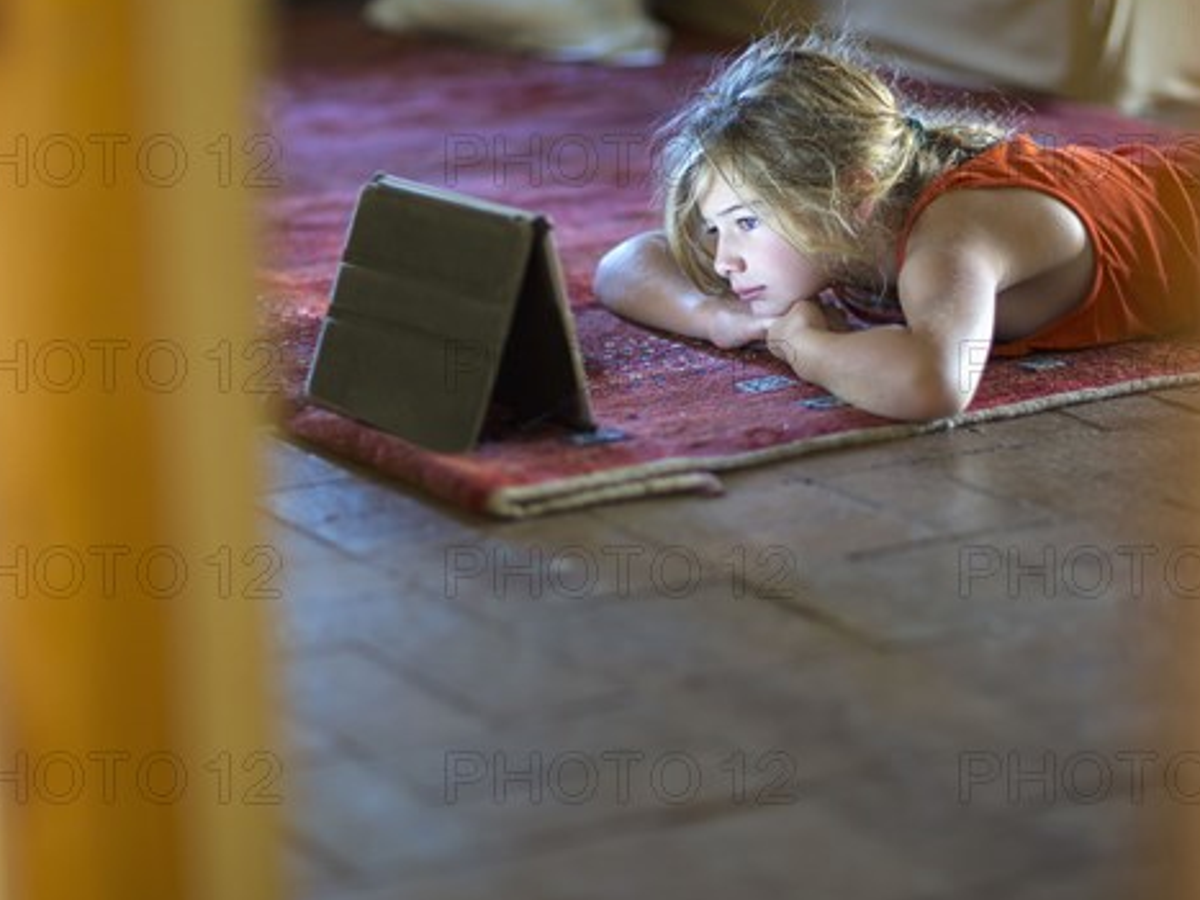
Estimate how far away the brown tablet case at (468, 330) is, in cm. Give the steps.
Edges: (305, 387), (587, 387)
Real size ≈ 24.9 cm
Size in the image = 587 - 305 = 282 px
Focal length ≈ 2530 px
Distance = focal length × real size / size in the image = 2530 × 24.9 / 282 = 223.4 cm
